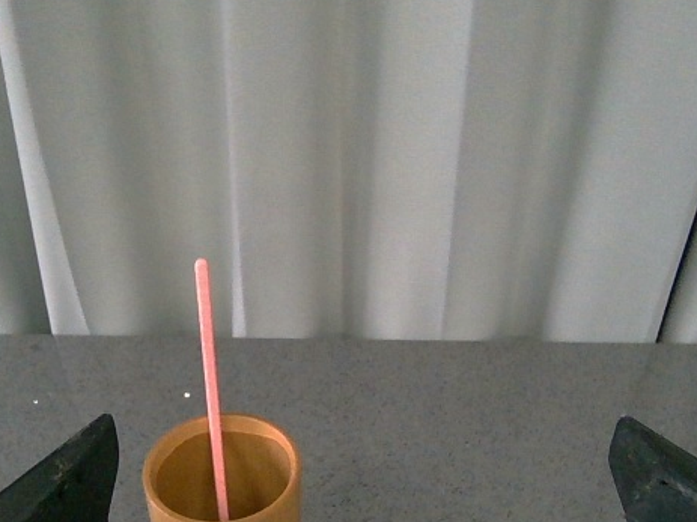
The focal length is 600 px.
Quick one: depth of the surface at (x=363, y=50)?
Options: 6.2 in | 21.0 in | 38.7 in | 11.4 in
21.0 in
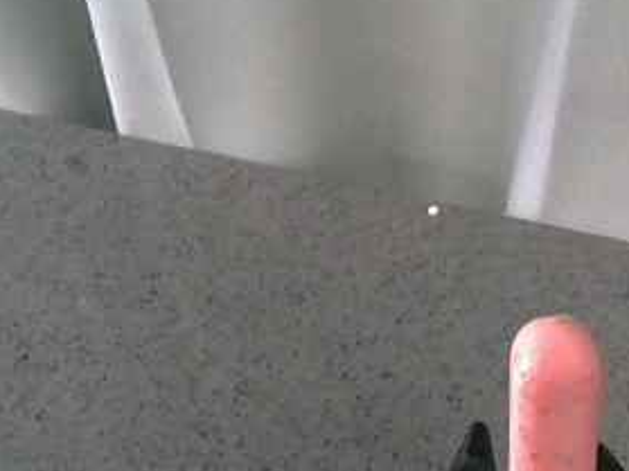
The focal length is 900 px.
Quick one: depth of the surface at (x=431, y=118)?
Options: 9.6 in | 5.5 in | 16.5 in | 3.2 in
16.5 in
